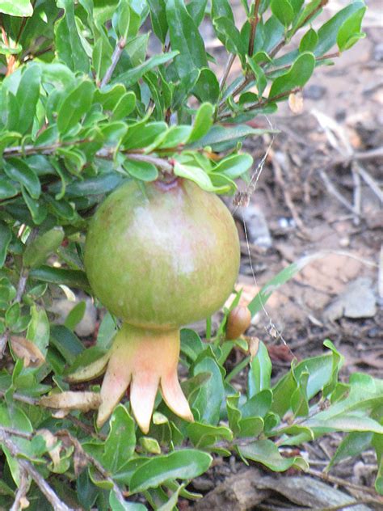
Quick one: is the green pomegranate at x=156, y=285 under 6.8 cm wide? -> yes
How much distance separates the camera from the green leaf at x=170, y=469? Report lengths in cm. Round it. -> Around 36 cm.
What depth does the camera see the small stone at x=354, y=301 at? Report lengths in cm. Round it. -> Depth: 60 cm.
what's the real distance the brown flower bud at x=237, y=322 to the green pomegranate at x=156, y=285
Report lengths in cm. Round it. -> Approximately 9 cm.
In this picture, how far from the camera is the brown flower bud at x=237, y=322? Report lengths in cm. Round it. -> Around 42 cm.
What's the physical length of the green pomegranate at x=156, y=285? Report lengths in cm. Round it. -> About 7 cm.
